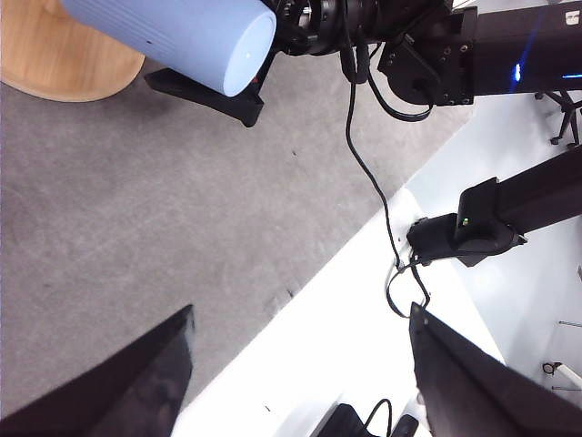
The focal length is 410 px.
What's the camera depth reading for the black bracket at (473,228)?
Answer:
around 49.8 centimetres
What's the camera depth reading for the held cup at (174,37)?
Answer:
around 23.8 centimetres
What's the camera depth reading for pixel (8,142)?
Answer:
around 30.5 centimetres
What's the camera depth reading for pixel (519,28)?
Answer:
around 29.2 centimetres
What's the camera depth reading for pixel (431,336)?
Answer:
around 10.4 centimetres
